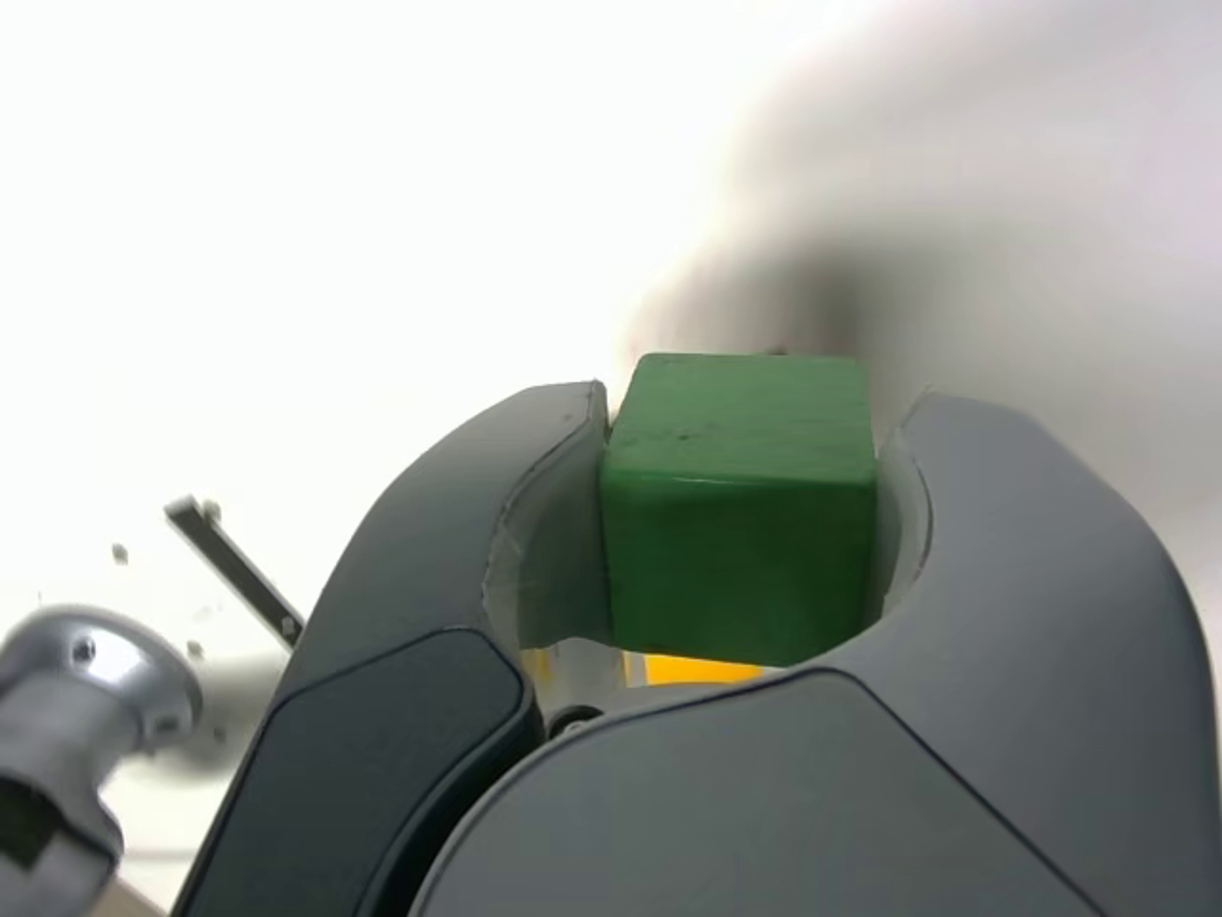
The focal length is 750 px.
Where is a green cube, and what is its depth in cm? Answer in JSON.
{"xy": [739, 457], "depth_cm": 10.5}
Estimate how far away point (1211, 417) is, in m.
0.274
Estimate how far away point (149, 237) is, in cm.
27.9
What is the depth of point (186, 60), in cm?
24.5
